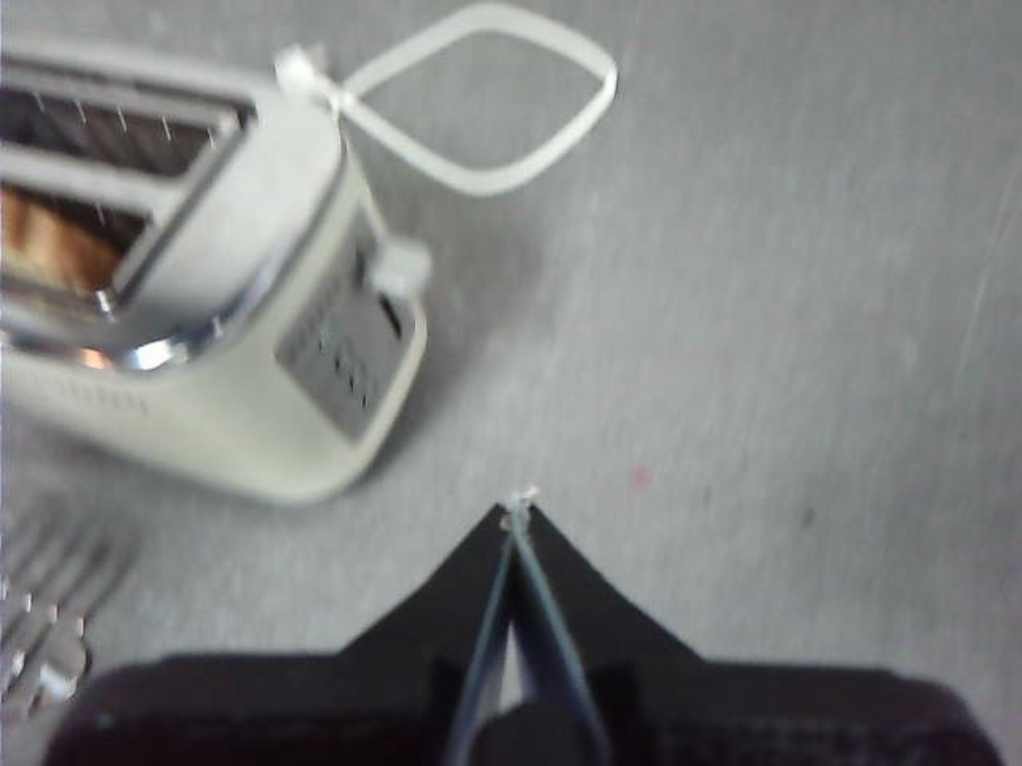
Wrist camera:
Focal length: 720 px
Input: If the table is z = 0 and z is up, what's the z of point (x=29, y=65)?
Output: About 17.8 centimetres.
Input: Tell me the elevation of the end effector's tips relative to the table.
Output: About 25.9 centimetres.
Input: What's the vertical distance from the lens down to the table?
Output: About 39.0 centimetres.
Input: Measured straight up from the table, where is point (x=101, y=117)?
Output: About 16.8 centimetres.
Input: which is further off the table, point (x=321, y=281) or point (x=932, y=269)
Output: Point (x=321, y=281).
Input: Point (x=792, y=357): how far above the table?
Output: About 0.0 centimetres.
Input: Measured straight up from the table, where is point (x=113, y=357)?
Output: About 17.7 centimetres.
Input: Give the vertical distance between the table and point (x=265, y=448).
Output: About 9.7 centimetres.
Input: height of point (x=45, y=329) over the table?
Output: About 17.9 centimetres.
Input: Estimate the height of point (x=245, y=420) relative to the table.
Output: About 12.5 centimetres.
